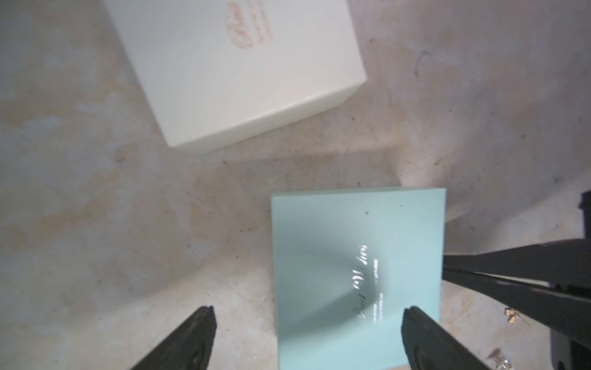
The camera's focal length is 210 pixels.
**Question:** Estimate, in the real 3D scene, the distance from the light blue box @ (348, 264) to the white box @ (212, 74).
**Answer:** 0.097 m

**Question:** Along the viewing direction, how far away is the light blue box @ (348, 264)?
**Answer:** 0.099 m

